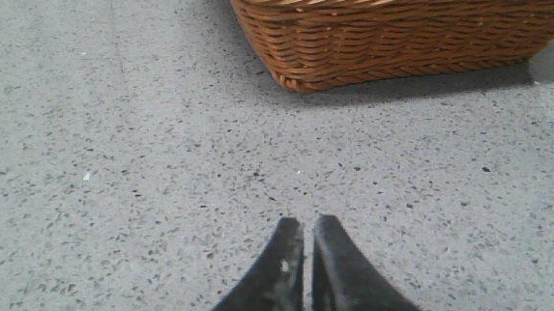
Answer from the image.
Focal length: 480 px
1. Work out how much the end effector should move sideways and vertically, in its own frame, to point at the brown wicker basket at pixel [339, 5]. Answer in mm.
16 right / 53 up
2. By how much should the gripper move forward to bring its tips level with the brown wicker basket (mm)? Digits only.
114
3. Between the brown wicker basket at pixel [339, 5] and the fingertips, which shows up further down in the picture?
the fingertips
